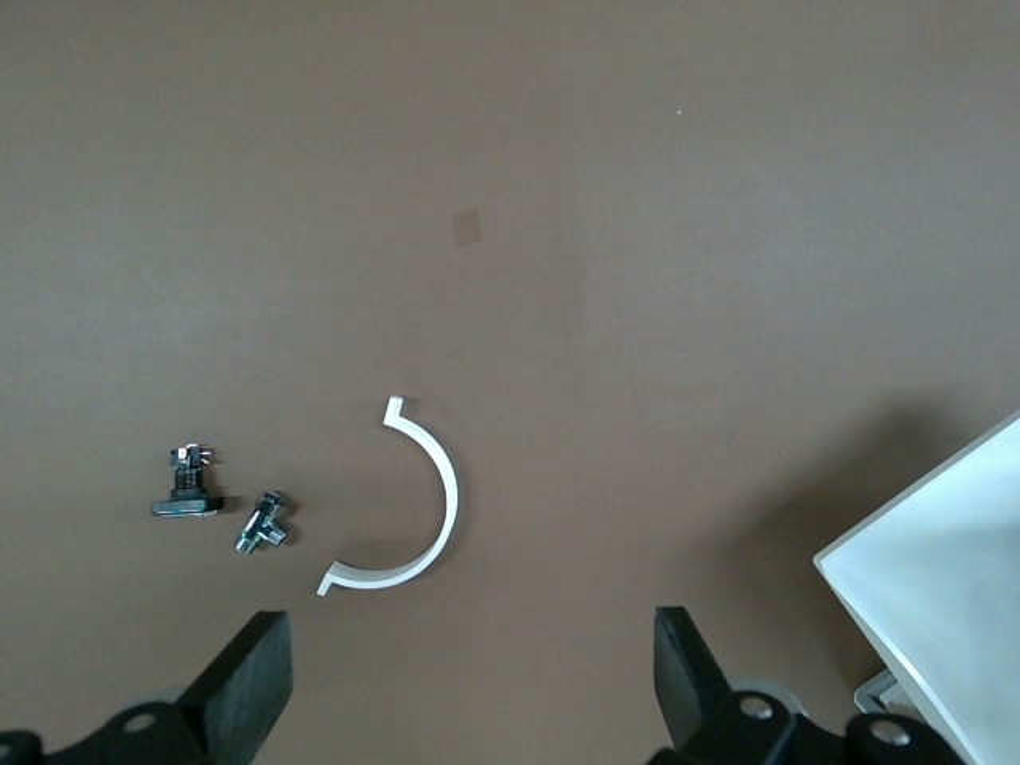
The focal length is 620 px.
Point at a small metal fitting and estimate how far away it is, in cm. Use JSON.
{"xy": [263, 521], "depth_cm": 56.9}
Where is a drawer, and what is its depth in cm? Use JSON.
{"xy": [949, 558], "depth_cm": 42.5}
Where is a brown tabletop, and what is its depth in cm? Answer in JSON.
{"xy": [638, 239], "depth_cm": 55.1}
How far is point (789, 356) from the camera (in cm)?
55.7
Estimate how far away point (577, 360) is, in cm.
56.0
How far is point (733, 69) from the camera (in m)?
0.54
